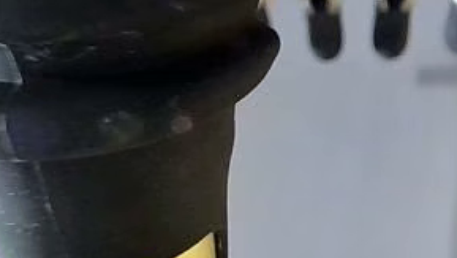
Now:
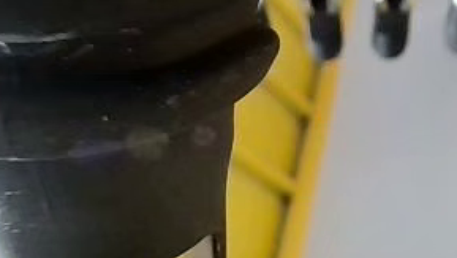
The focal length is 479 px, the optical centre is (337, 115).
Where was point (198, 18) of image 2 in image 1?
on the gripper
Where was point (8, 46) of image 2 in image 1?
on the gripper
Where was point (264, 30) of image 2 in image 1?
on the gripper
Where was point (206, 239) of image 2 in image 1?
on the gripper
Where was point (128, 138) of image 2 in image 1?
on the gripper
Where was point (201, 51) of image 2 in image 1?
on the gripper
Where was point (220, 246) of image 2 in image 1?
on the gripper
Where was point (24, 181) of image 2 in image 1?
on the gripper
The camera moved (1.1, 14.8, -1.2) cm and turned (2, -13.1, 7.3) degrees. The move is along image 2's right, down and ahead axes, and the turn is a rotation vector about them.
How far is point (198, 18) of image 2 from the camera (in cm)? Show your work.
Match in image 1: it moves with the camera, so can't triangulate
Depth by eye: about 5.6 cm
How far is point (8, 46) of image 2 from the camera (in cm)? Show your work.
Match in image 1: it moves with the camera, so can't triangulate
Depth by eye: about 4.8 cm
